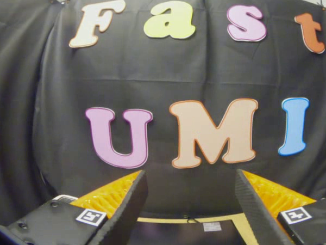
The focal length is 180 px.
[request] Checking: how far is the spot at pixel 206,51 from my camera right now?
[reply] ~26.0 in
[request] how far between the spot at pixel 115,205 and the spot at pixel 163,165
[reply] ~25.4 in
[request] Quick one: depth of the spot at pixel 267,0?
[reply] ~23.8 in
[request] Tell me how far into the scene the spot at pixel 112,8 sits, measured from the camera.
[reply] ~27.8 in
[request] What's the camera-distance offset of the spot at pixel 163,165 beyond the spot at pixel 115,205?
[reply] ~24.7 in
